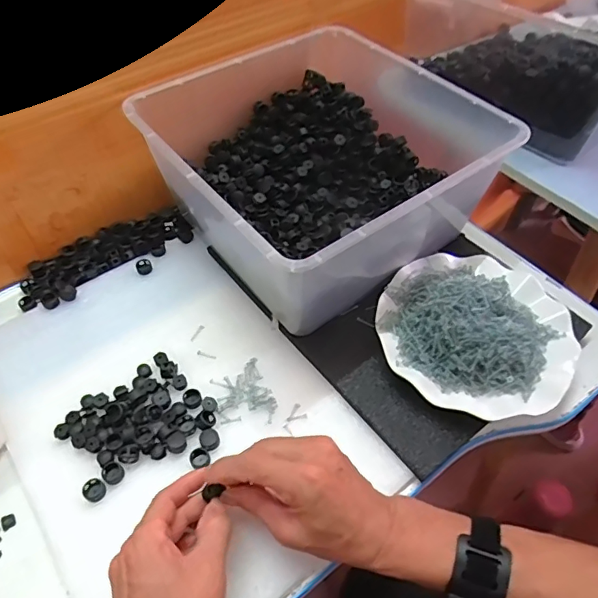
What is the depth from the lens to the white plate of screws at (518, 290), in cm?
48.0
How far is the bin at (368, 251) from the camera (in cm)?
55.6
